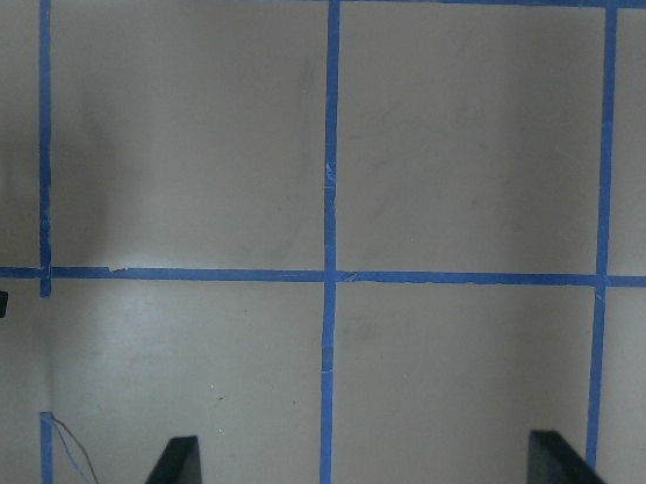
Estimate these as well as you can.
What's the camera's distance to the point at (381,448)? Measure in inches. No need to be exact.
roughly 19 inches

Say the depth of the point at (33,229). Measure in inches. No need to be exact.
roughly 18 inches

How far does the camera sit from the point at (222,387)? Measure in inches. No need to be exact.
roughly 19 inches

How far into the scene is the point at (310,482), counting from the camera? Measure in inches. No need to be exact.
roughly 19 inches

